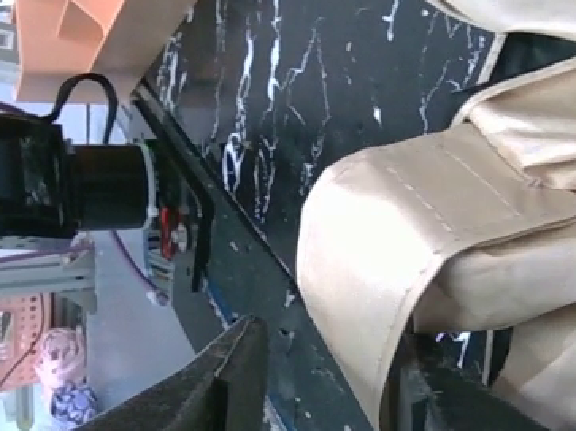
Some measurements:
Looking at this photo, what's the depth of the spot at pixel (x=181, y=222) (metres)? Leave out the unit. 0.477
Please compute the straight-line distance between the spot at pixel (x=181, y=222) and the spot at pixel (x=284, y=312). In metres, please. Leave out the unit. 0.158
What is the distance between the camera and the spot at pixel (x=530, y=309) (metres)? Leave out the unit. 0.113
